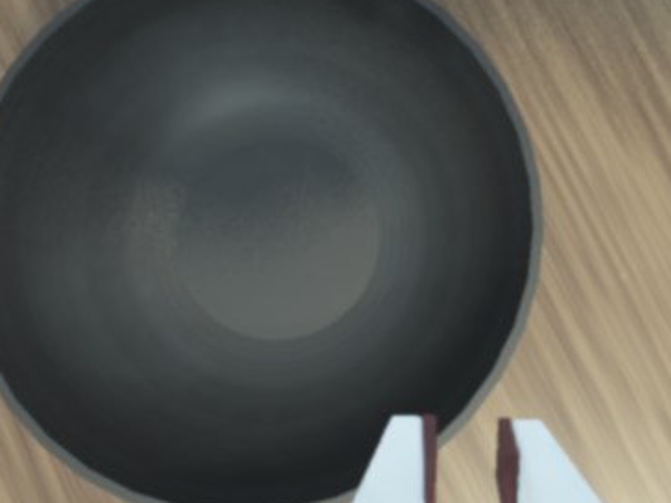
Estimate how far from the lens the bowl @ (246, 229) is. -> 29.9 cm
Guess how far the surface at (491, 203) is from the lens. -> 26.4 cm
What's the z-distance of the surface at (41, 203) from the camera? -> 27.8 cm
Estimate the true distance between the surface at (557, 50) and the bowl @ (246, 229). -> 12.6 cm
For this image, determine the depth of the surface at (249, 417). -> 28.0 cm
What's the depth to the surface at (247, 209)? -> 30.0 cm
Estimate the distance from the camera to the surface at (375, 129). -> 29.3 cm
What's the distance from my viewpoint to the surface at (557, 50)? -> 29.8 cm
